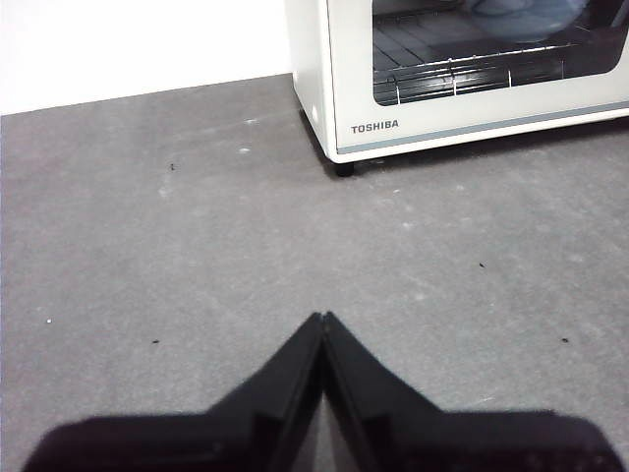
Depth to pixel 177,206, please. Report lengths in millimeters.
396
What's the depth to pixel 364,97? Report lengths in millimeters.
364
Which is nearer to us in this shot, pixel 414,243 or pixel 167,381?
pixel 167,381
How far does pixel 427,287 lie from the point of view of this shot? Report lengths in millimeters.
292
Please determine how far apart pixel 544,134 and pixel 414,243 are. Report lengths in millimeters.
230
